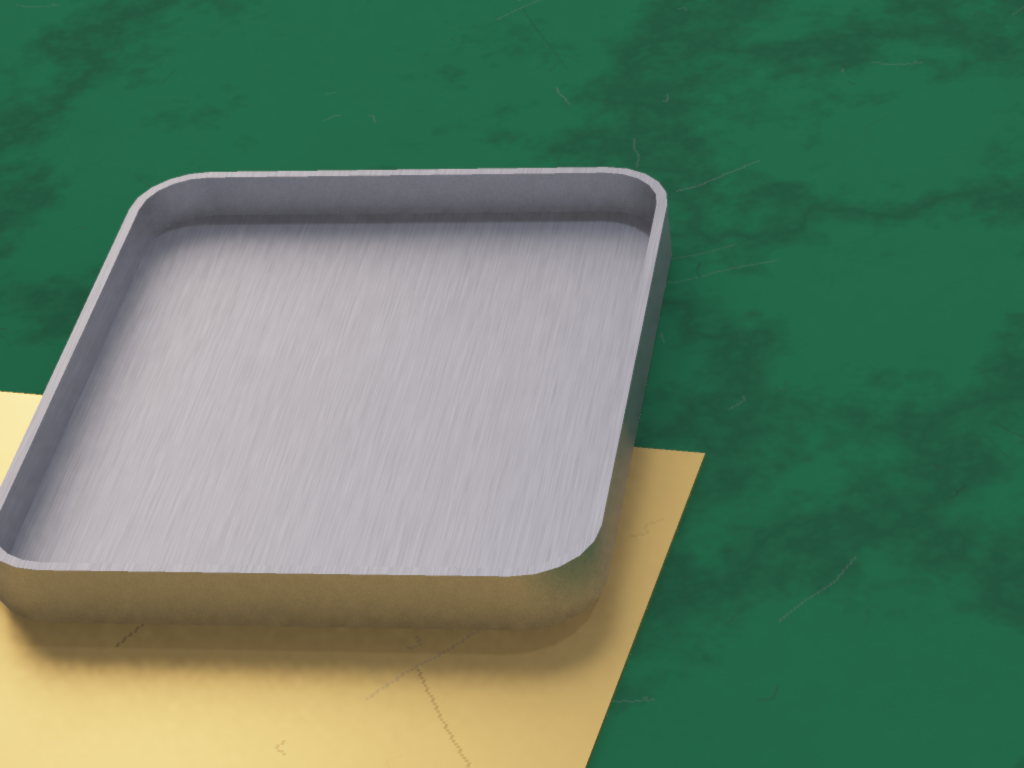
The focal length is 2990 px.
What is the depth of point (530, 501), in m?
0.613
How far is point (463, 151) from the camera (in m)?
0.737
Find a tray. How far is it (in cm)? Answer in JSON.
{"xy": [345, 403], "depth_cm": 64.8}
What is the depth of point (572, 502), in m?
0.611
